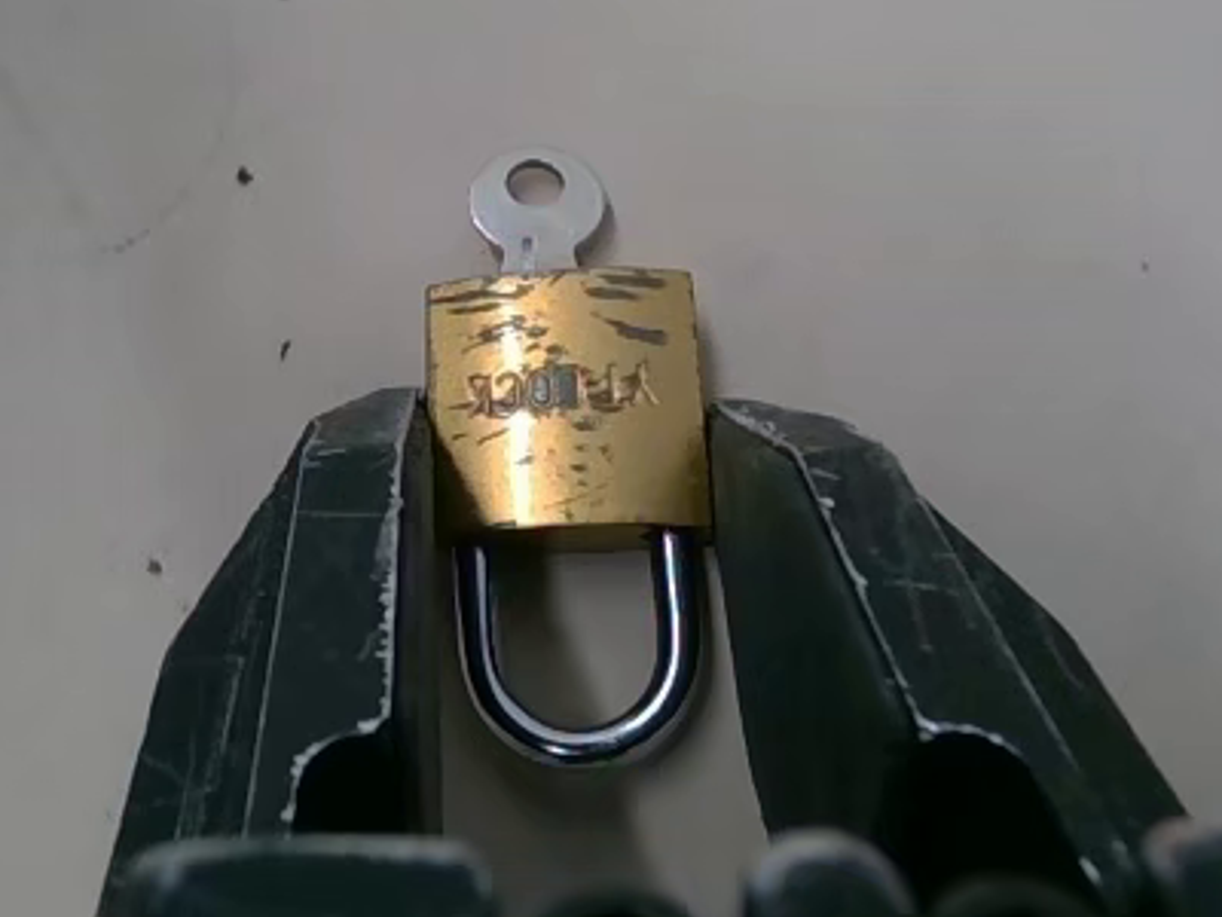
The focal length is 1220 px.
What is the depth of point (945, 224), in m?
0.119
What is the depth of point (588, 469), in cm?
10.1
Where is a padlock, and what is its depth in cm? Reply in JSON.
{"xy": [563, 368], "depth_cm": 10.3}
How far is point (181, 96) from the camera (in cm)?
12.5
